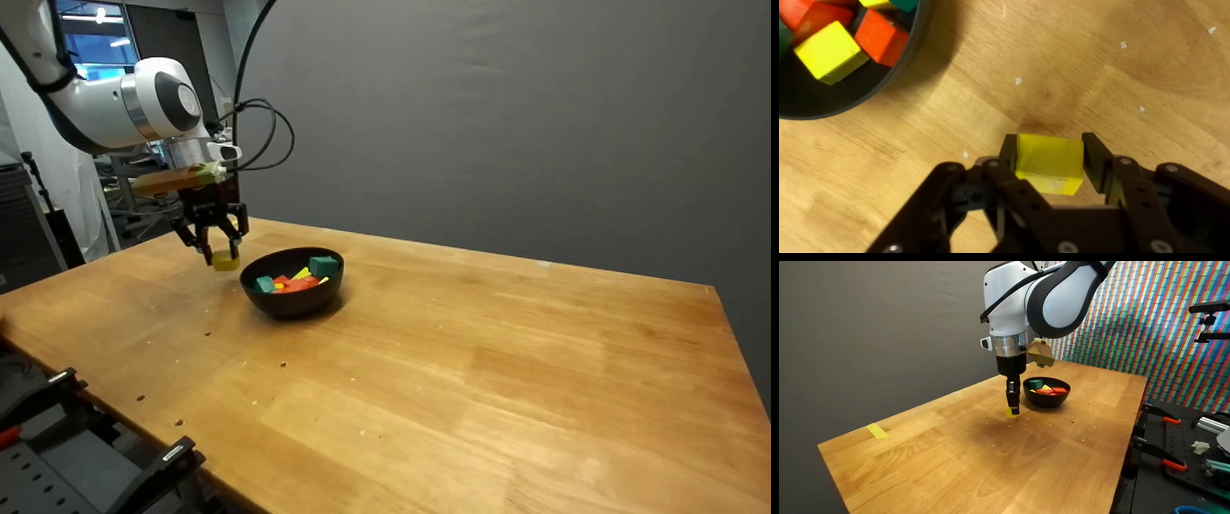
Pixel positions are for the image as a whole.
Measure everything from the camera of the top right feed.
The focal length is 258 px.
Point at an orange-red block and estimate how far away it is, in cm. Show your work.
Pixel: (881, 38)
Edges: (869, 56), (890, 22)
Span in pixels = √((890 - 869)² + (56 - 22)²) = 40 px
Physical span ≈ 2.8 cm
Depth = focal length × physical span / span in pixels = 258 × 2.8 / 40 = 18.1 cm
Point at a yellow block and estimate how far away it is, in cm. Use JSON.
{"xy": [1052, 158], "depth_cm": 15.8}
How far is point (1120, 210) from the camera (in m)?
0.095
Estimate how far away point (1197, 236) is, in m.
0.107
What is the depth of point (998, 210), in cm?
10.3
